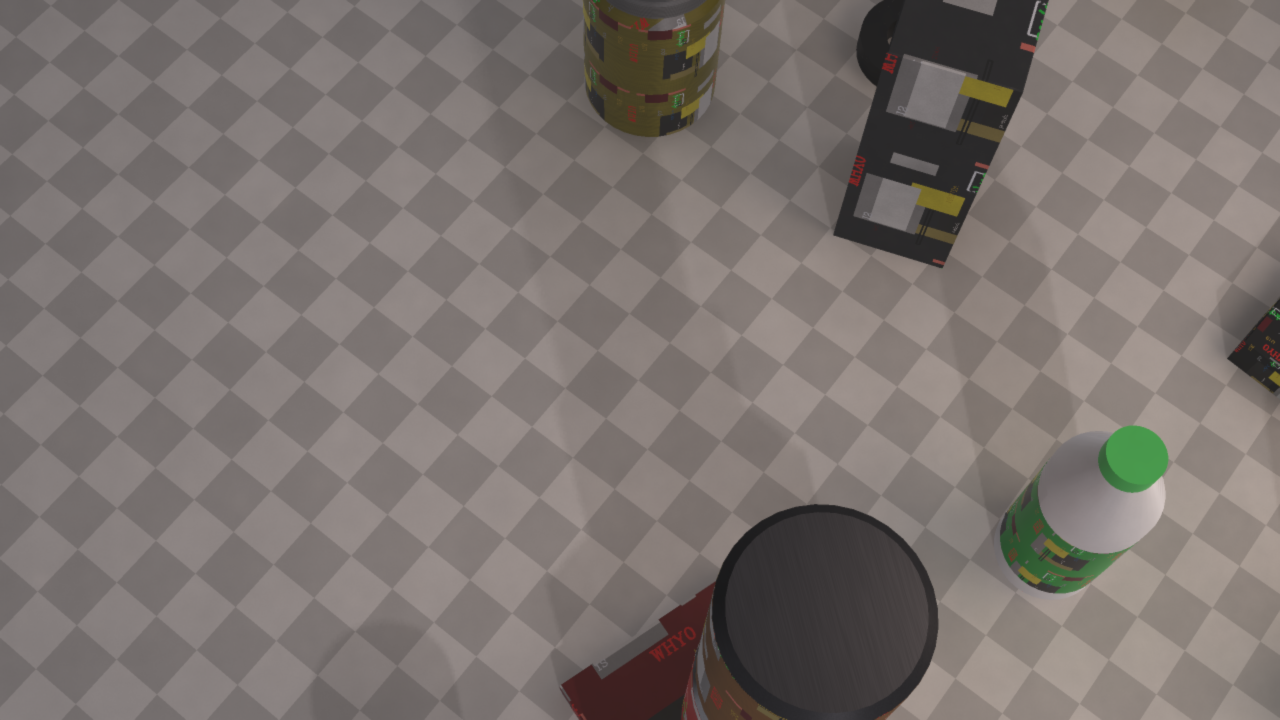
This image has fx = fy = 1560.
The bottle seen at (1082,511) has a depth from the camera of 778 millimetres.
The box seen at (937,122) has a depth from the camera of 829 millimetres.
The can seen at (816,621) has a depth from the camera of 503 millimetres.
